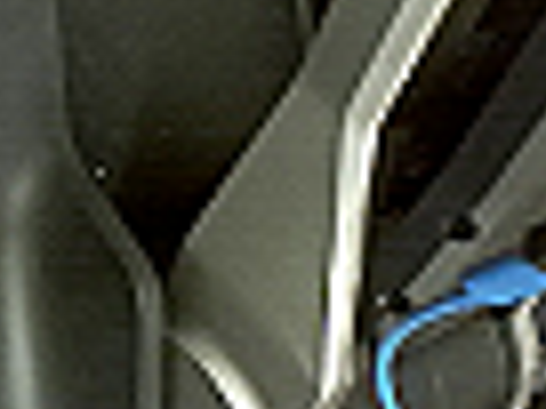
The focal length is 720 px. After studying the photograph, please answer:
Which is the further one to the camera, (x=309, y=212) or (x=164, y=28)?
(x=164, y=28)

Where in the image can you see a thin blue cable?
(389,388)

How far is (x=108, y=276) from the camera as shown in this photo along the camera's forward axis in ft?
0.82

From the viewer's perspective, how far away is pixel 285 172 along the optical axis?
0.23 metres

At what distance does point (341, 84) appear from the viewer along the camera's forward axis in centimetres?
22.0

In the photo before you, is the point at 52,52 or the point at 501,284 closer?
the point at 501,284

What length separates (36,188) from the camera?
25.4 cm

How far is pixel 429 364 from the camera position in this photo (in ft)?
0.97

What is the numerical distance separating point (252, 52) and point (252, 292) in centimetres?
18.8

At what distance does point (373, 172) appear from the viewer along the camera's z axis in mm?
232

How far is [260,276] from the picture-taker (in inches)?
9.53

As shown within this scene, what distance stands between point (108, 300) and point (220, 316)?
0.133ft

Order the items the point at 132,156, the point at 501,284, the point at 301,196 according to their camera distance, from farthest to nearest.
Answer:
1. the point at 132,156
2. the point at 301,196
3. the point at 501,284

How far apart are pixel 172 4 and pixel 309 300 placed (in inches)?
7.17

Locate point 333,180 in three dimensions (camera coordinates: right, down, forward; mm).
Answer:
(17, -7, 226)

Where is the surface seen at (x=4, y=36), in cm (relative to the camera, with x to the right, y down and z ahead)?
(-9.5, -6.1, 24.6)

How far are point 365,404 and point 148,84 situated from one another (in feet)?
0.57

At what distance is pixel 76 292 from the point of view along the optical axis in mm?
254
